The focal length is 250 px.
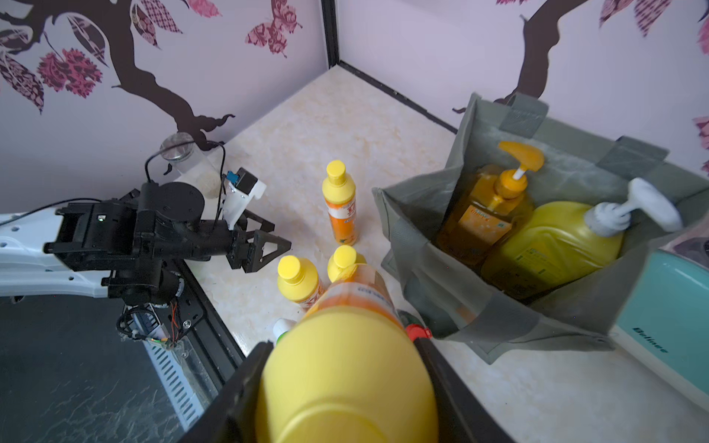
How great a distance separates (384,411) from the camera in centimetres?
6.3

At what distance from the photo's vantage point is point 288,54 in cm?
74.7

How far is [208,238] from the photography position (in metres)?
0.38

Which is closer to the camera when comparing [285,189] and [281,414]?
[281,414]

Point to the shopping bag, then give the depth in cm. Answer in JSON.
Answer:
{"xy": [499, 319], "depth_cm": 25.1}

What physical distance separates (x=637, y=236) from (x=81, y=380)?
900mm

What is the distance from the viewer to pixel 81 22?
41.9 cm

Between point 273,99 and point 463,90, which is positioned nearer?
point 463,90

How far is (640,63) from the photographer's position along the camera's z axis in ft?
1.39

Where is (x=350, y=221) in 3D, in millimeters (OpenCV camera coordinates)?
(-9, -1, 453)

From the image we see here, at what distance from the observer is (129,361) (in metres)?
0.48

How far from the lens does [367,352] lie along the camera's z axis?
7.1cm

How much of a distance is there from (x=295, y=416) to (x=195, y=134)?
0.81 m

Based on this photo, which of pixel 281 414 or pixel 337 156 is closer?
pixel 281 414

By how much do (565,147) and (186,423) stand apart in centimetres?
69.9

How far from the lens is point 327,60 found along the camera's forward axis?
862 mm

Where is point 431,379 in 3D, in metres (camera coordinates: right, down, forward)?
(0.024, 0.046, 0.081)

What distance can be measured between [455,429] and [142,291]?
52.9 cm
